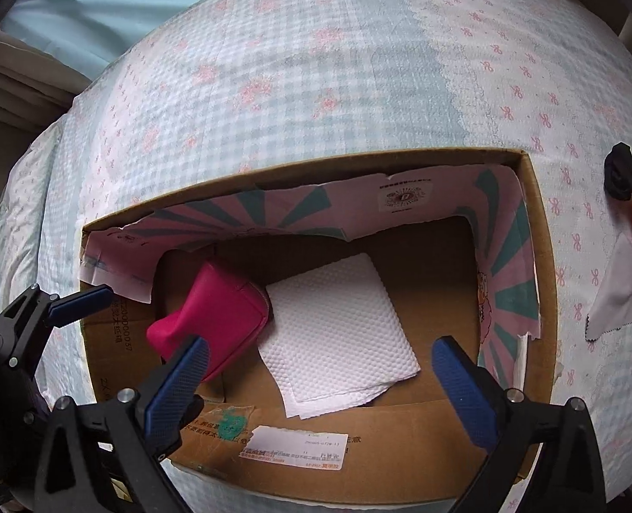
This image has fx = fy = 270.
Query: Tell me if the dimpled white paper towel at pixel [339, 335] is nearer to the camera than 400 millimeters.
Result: yes
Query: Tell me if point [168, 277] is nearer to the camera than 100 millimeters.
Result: no
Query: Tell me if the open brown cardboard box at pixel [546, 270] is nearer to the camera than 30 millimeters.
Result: no
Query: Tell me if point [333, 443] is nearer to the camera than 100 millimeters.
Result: no
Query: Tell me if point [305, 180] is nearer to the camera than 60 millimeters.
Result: no
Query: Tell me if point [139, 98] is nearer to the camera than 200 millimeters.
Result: no
